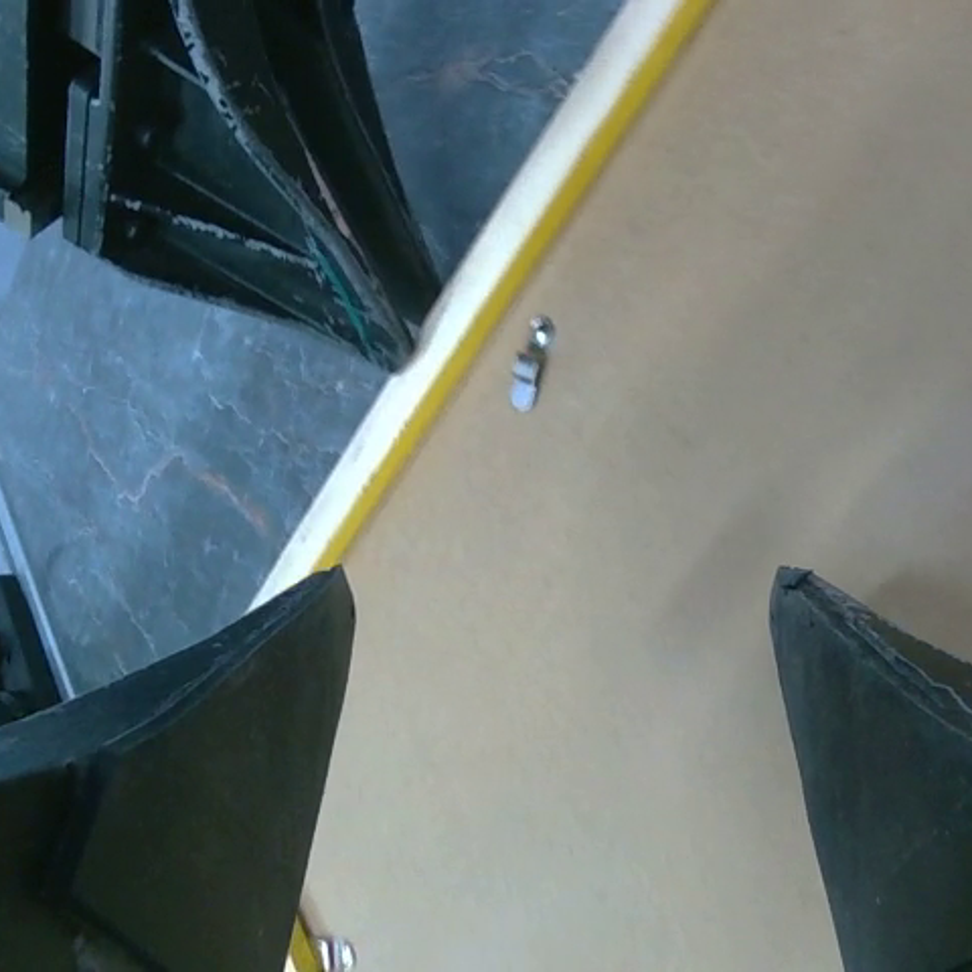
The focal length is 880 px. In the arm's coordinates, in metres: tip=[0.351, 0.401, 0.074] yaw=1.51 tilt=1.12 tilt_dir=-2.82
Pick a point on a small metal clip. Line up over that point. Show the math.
Small metal clip: at (527, 363)
Where the gripper would land: (712, 585)
Offset right in the picture ≈ -0.050 m
Offset up in the picture ≈ 0.056 m
Picture right, in the arm's axes = (cos(yaw), sin(yaw)) = (cos(1.51), sin(1.51)) = (0.061, 0.998)
Picture up, in the arm's axes = (-sin(yaw), cos(yaw)) = (-0.998, 0.061)
Move = offset right × picture right + offset up × picture up = -0.050 × (0.061, 0.998) + 0.056 × (-0.998, 0.061) = (-0.059, -0.046) m
Target = tip + move = (0.351, 0.401) + (-0.059, -0.046) = (0.292, 0.355) m
Length of the move = √((-0.059)² + (-0.046)²) = 0.075 m
Lined up already (within 0.02 m)? 0.075 ≥ 0.02, so no
